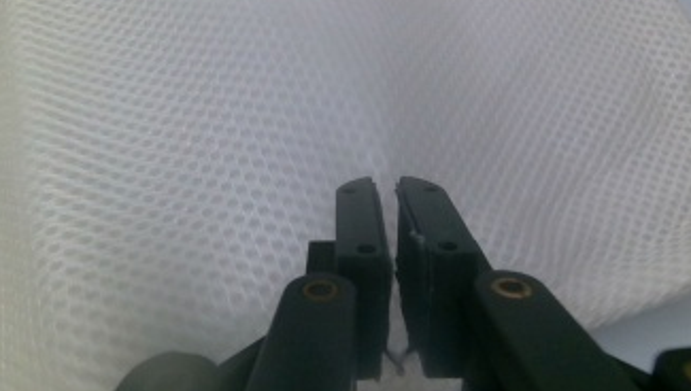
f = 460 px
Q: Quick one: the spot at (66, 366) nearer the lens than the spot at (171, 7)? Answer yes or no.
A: yes
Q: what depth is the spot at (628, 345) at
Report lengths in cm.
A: About 12.5 cm.
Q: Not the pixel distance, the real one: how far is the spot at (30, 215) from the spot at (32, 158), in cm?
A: The distance is about 2.0 cm.
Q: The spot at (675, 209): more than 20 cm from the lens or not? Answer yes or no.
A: no
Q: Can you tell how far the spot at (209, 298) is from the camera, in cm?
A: The spot at (209, 298) sits about 10.3 cm away.
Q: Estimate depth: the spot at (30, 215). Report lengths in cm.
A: I'd estimate 11.2 cm.
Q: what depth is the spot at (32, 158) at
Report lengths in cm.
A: It's 12.3 cm away.
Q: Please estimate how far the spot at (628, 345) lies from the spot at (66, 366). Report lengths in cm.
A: Straight line: 13.7 cm.
